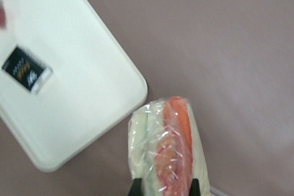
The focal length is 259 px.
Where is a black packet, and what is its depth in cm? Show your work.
Position in the image: (27, 68)
Opposite edges: (8, 57), (42, 82)
Span in pixels = √((42 - 8)² + (82 - 57)²) = 42 px
Physical span ≈ 7.5 cm
Distance = focal length × physical span / span in pixels = 259 × 7.5 / 42 = 46.2 cm
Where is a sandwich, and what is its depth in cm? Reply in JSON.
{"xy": [167, 155], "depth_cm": 15.9}
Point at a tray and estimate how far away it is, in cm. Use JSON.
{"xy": [100, 116], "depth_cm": 47.7}
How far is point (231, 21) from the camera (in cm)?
45.2
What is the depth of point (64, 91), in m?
0.483
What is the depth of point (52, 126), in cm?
48.7
